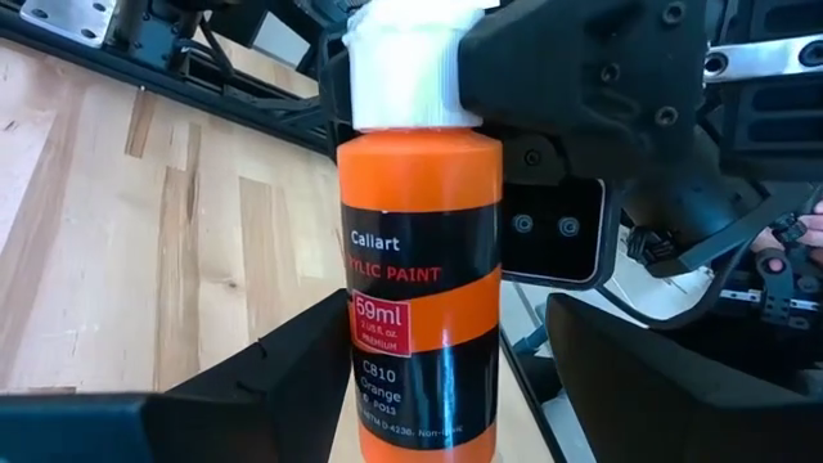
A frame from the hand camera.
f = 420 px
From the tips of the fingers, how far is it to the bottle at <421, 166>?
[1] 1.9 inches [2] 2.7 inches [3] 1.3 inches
[1] 1.9 inches
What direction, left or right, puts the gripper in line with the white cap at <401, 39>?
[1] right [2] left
[2] left
